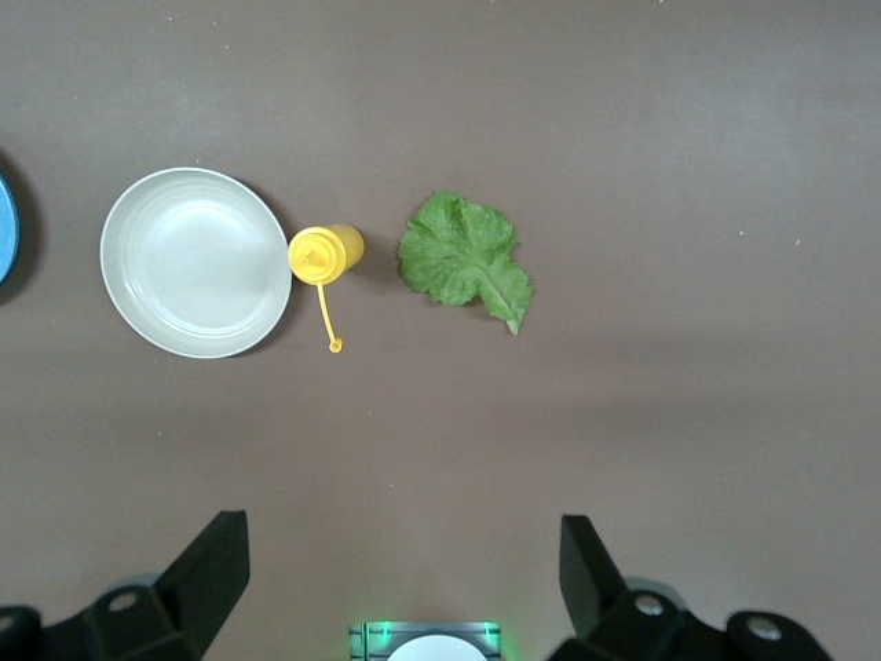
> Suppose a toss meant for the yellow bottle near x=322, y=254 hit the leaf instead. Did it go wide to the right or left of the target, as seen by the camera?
Right.
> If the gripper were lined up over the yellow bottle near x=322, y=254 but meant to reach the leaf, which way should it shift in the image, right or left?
Right.
